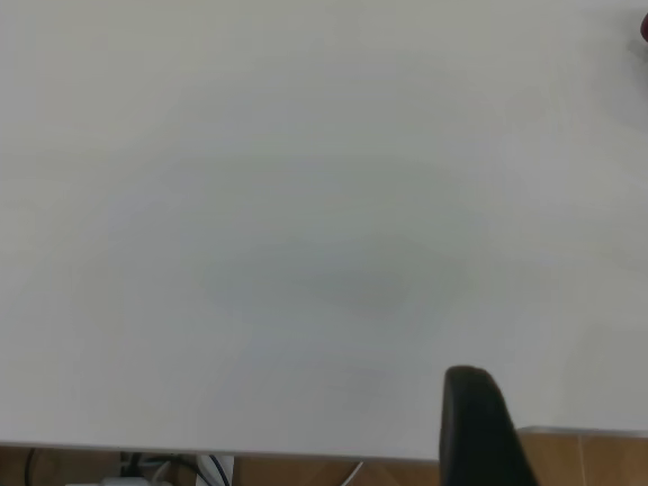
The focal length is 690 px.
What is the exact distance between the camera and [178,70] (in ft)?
1.92

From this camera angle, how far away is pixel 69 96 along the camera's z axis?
574 millimetres

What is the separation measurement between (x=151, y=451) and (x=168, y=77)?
0.30 metres

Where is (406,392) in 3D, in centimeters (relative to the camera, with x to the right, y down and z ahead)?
(5.6, 10.1, 46.6)

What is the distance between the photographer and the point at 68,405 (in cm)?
46.3

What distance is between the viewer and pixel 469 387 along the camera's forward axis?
113 mm

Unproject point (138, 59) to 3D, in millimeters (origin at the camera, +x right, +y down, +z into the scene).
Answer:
(-156, -155, 590)

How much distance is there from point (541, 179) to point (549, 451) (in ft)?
2.66

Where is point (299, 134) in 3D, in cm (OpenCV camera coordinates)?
(-1.9, -8.8, 55.7)

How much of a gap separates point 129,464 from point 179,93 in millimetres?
792

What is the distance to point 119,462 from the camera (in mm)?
1211

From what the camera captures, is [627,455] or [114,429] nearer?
[114,429]

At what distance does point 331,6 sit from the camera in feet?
2.02

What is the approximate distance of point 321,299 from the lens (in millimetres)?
495

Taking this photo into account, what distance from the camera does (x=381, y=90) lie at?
22.69 inches

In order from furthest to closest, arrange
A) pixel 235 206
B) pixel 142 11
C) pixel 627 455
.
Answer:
pixel 627 455, pixel 142 11, pixel 235 206

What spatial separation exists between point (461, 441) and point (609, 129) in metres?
0.52

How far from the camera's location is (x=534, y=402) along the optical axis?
1.518 ft

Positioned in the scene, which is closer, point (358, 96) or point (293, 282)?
point (293, 282)

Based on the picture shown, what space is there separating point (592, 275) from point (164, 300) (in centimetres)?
31.0

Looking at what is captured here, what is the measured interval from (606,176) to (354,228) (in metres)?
0.20

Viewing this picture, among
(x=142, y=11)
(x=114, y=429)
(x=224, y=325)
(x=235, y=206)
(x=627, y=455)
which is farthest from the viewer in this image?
(x=627, y=455)

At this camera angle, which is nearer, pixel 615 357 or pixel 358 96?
pixel 615 357
